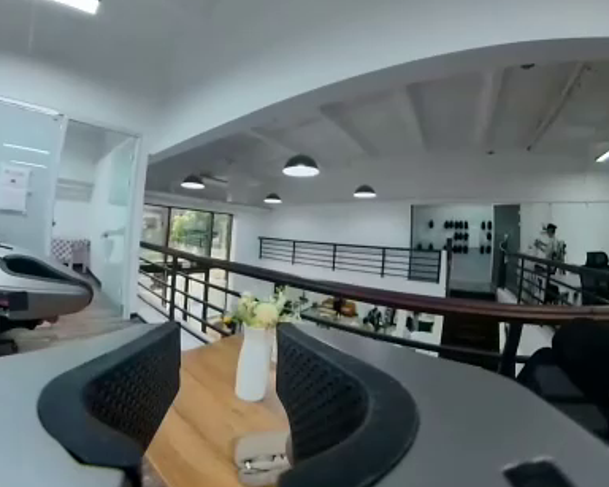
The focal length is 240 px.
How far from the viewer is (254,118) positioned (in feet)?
5.659

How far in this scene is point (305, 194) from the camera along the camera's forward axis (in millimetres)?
7916

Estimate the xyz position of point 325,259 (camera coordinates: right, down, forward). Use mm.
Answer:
(717, 532, 8244)

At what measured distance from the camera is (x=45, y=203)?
1.489m

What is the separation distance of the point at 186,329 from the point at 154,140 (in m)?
2.358

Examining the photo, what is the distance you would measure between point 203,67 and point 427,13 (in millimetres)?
2174

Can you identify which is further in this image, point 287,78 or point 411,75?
point 287,78

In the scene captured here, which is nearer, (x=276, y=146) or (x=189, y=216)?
(x=276, y=146)

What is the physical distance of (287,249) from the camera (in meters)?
8.883

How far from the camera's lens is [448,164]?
5.977 m

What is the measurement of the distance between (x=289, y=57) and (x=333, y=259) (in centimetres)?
676.6

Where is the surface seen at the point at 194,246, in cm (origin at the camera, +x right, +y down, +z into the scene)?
(-354.1, 18.0, 725.1)

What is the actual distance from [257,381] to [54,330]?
8.895 ft

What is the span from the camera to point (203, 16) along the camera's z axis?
174.8cm

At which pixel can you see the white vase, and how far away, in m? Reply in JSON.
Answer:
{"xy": [254, 362], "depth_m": 0.667}

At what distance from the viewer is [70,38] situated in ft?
3.964

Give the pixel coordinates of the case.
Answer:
[260,451]

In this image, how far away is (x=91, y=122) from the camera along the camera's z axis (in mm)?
1728
